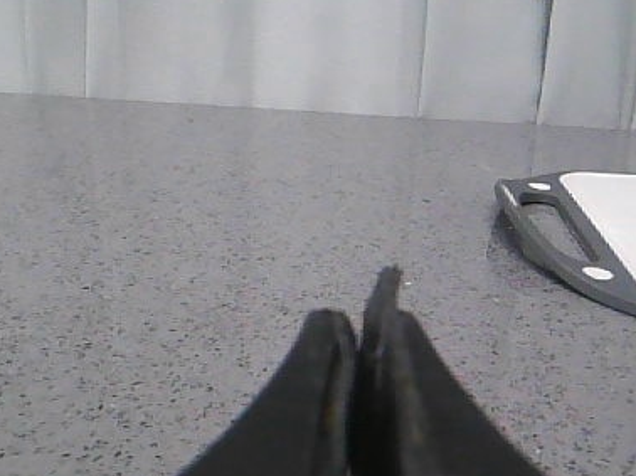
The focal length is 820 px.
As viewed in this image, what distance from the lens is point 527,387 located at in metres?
0.33

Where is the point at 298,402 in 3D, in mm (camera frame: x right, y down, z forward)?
(-2, 18, 93)

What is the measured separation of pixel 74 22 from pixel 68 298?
0.45 meters

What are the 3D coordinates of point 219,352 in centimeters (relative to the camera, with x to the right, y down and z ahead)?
(-4.1, 4.8, 35.3)

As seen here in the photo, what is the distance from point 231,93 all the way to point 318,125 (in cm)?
10.4

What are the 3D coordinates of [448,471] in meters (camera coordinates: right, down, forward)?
(0.012, 0.022, 0.077)

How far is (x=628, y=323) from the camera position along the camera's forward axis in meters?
0.39

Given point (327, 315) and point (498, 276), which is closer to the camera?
point (327, 315)

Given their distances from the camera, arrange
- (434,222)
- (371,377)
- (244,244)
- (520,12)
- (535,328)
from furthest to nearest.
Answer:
1. (520,12)
2. (434,222)
3. (244,244)
4. (535,328)
5. (371,377)

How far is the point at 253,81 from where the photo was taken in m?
0.78

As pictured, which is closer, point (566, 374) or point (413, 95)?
point (566, 374)

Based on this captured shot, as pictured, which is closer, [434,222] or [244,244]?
[244,244]

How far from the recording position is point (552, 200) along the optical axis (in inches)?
21.63

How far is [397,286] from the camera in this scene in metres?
0.37

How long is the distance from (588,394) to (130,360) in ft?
0.61

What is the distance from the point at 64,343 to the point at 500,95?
0.53 metres

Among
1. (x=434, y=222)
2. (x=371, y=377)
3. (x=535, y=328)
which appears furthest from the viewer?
(x=434, y=222)

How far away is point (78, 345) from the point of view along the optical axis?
356 millimetres

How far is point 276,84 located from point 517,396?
51.5 centimetres

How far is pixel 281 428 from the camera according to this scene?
0.286 ft

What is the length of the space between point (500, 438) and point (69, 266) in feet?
1.23

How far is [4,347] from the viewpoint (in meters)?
0.35

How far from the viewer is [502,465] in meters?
0.08
